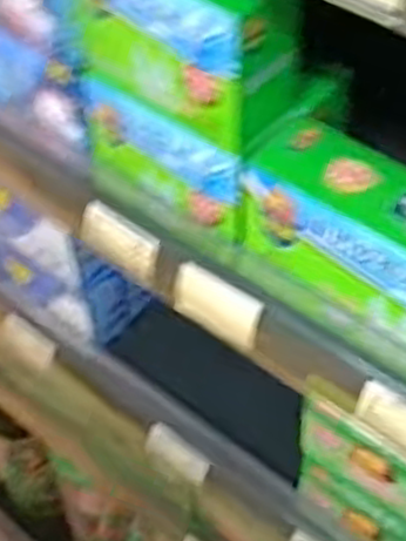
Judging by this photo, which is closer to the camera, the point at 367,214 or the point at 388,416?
the point at 367,214

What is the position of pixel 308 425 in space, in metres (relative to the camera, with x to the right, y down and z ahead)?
(0.081, 0.117, 0.666)

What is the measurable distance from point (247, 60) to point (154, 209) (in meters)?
0.176

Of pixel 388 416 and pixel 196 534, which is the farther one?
pixel 196 534

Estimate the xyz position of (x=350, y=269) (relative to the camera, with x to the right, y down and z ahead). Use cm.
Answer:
(8.6, -0.1, 50.0)

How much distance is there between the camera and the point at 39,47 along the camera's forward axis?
0.579 metres

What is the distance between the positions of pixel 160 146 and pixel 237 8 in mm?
134

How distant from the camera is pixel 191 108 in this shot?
509 millimetres

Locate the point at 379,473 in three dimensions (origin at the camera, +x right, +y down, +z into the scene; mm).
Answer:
(128, 146, 631)

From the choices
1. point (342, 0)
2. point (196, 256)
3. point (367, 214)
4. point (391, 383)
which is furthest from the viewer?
point (196, 256)

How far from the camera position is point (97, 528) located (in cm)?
138.3

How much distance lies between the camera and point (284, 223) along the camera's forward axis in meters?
0.521

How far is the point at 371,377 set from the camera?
1.797 ft

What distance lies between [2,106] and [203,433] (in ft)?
1.362

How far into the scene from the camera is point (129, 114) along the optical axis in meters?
0.568

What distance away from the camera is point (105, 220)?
0.651 metres

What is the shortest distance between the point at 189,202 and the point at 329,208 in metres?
0.122

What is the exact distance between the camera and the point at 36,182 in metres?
0.735

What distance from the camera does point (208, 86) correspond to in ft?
1.606

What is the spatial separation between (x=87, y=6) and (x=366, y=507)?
42.7cm

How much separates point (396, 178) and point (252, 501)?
1.741 feet

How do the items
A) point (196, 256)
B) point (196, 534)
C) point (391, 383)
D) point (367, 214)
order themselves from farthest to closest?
point (196, 534) → point (196, 256) → point (391, 383) → point (367, 214)

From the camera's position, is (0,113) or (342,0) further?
(0,113)
